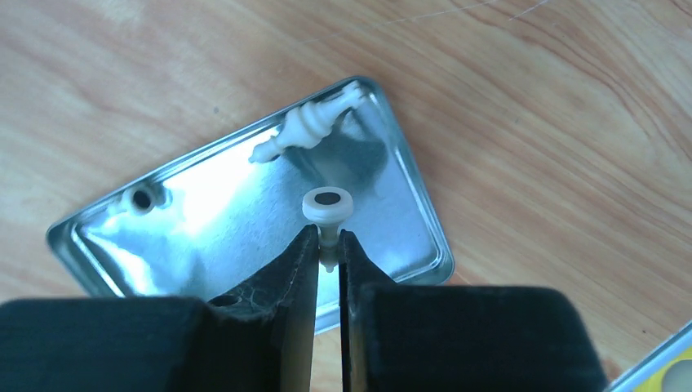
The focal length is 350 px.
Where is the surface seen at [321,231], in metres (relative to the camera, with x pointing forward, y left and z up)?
(0.134, 0.008, -0.014)

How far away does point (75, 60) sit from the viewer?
0.525 feet

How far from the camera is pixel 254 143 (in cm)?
17.3

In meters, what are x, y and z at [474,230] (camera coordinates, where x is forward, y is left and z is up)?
(0.190, -0.072, -0.020)

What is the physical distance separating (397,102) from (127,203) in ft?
0.475

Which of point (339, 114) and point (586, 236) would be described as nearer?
point (339, 114)

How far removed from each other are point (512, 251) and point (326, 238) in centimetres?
11.8

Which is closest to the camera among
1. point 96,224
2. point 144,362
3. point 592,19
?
point 144,362

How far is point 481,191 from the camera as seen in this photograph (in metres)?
0.181

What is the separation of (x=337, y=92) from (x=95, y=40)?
112 millimetres

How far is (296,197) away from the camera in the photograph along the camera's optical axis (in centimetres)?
18.3

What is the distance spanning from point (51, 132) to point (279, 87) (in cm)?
11.7

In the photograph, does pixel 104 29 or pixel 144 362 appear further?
pixel 104 29

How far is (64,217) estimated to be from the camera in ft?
0.624

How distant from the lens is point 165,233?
0.627ft

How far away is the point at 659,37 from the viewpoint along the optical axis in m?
0.153

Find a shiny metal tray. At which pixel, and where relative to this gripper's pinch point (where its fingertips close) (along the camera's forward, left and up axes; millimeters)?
(205,212), offset (38, 67, 8)

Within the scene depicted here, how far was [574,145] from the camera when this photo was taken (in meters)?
0.172
